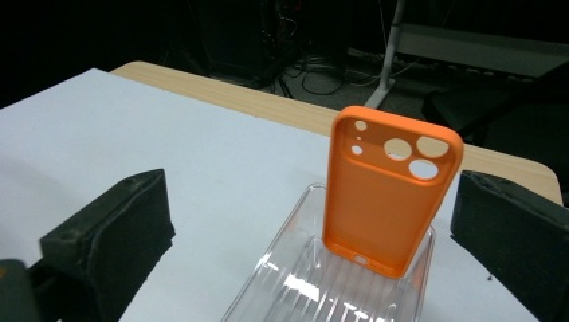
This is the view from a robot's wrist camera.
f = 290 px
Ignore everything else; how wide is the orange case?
approx. 76 millimeters
